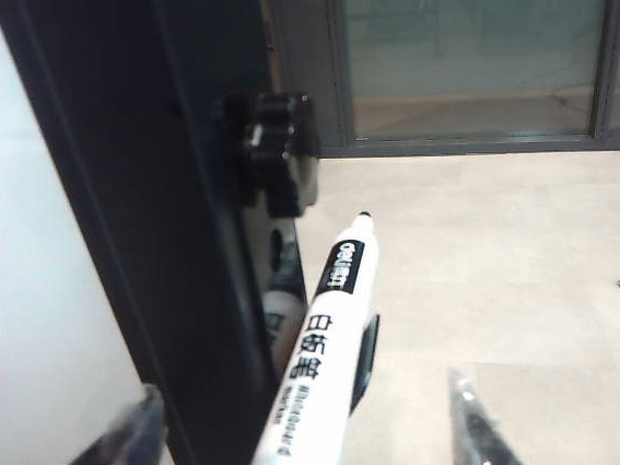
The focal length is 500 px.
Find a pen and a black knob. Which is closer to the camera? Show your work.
Pen: pixel (328, 341), depth ≈ 10.7 cm
Black knob: pixel (273, 144), depth ≈ 8.0 cm
Compare the depths: 8.0 < 10.7
Answer: black knob
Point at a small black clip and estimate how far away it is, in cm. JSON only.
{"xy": [366, 358], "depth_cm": 11.1}
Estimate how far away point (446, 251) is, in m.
1.541
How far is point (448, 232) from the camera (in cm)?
162.7
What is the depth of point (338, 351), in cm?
10.5
